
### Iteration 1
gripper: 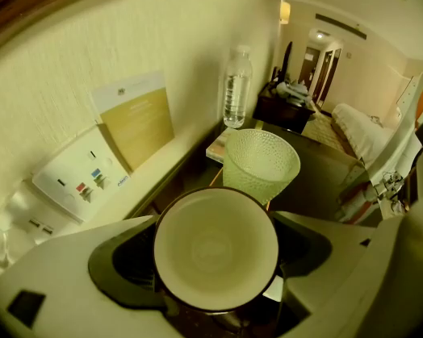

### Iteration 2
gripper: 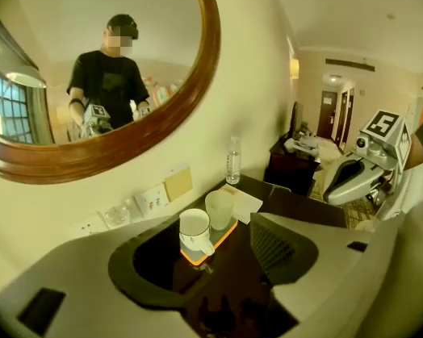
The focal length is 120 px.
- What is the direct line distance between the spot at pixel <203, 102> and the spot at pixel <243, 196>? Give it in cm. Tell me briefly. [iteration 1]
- It's about 24.3 centimetres.
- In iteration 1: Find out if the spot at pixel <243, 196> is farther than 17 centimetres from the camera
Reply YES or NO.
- NO
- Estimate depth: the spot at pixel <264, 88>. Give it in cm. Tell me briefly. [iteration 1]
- The spot at pixel <264, 88> sits about 104.5 centimetres away.
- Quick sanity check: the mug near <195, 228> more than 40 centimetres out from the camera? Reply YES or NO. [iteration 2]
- NO
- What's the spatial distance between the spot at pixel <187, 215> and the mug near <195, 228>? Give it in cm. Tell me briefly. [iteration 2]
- roughly 3.7 centimetres
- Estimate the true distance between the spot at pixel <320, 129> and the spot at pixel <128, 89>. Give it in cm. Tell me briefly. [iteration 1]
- approx 311.2 centimetres
